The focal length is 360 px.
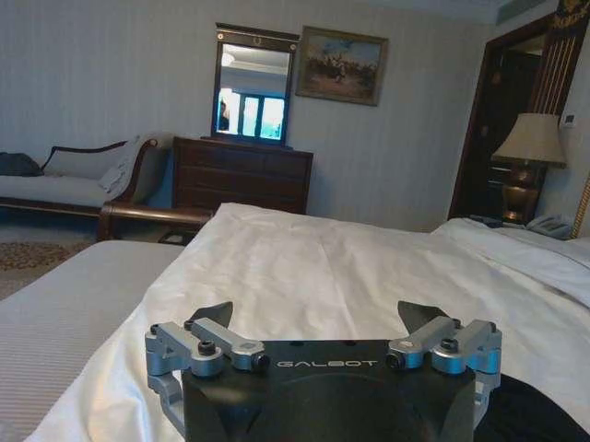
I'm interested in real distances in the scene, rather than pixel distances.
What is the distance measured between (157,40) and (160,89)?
405 mm

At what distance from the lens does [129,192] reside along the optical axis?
2.748m

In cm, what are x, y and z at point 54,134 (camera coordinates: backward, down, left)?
(-326.5, -82.7, 217.9)

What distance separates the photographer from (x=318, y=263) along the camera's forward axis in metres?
0.982

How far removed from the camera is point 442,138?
11.673 ft

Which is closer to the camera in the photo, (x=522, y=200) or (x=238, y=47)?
(x=522, y=200)

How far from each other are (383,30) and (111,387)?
3.607m

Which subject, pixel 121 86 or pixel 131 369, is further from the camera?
pixel 121 86

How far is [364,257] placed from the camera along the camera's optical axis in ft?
3.651

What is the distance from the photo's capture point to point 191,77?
127.84 inches

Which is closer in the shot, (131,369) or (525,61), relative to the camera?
(131,369)

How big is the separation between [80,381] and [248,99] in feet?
10.324

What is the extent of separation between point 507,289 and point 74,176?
11.494 ft

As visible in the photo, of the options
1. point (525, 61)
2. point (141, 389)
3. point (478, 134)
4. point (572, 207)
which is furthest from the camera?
point (478, 134)

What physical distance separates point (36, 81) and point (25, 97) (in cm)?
17.3

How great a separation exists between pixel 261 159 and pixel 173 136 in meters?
0.725

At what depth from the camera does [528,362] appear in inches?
25.33

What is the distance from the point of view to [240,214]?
1.523m

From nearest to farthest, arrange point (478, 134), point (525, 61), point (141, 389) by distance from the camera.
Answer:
point (141, 389) → point (525, 61) → point (478, 134)

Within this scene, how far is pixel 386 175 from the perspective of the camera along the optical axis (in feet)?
11.811

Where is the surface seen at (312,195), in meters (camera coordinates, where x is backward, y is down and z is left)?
(-3.586, -0.300, -0.157)

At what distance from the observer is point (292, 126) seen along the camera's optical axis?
3418 millimetres

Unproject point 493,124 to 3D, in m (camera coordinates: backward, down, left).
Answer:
(-3.299, -0.927, -1.803)
